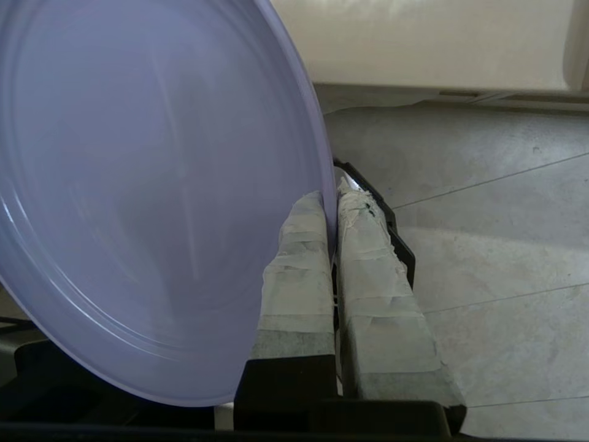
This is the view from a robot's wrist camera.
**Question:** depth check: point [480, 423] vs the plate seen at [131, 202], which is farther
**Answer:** point [480, 423]

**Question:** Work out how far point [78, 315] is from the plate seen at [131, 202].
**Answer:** 6.8 cm

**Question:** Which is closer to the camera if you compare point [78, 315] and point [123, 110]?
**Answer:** point [123, 110]

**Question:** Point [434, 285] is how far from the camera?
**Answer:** 117.2 cm

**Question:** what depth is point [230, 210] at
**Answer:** 16.9 cm

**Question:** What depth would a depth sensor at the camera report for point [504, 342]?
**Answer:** 115.3 cm

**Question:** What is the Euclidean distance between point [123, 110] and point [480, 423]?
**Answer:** 144.9 cm

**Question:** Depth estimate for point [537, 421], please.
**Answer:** 118.7 cm

